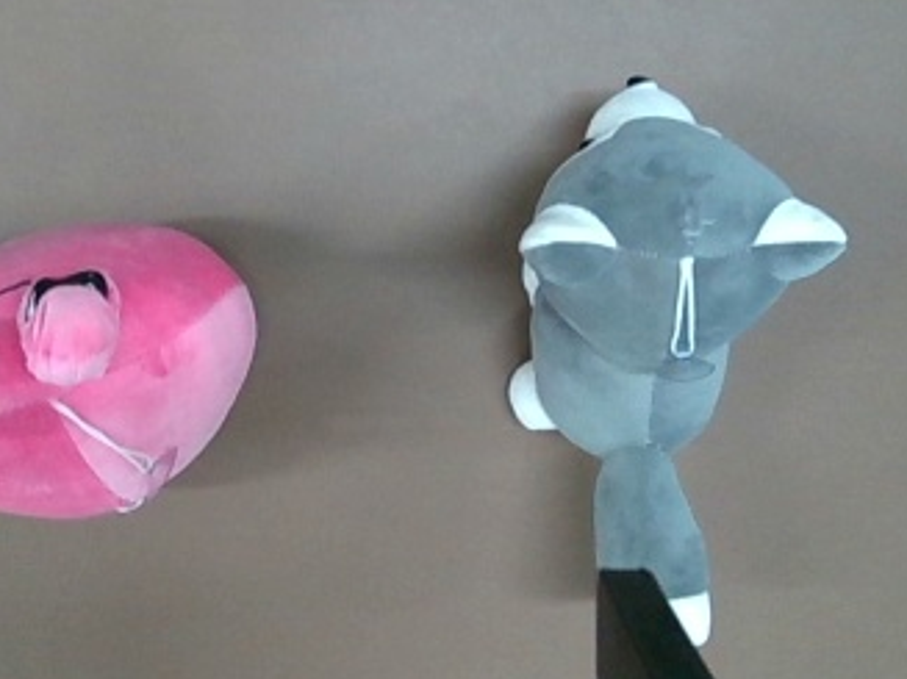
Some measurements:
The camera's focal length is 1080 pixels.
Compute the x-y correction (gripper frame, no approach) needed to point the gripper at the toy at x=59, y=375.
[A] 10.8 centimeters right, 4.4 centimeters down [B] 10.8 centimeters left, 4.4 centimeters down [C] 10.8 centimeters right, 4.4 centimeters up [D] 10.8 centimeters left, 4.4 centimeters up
B
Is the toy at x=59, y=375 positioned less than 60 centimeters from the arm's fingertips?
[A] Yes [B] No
A
